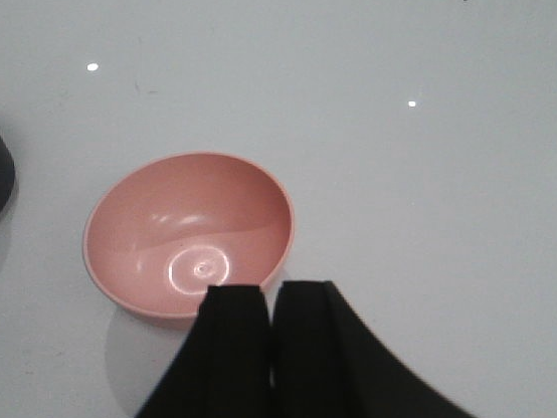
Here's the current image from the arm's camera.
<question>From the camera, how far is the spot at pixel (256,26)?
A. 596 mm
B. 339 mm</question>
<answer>A</answer>
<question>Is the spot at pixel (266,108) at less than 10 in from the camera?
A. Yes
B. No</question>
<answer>B</answer>
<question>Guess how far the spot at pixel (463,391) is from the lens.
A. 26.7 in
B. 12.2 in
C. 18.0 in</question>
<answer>B</answer>
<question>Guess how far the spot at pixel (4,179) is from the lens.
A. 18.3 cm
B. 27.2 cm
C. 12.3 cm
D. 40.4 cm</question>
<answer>D</answer>
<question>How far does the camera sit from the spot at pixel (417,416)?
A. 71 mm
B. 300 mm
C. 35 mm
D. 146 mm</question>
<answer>A</answer>
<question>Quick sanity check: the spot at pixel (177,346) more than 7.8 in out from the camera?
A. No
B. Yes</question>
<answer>B</answer>
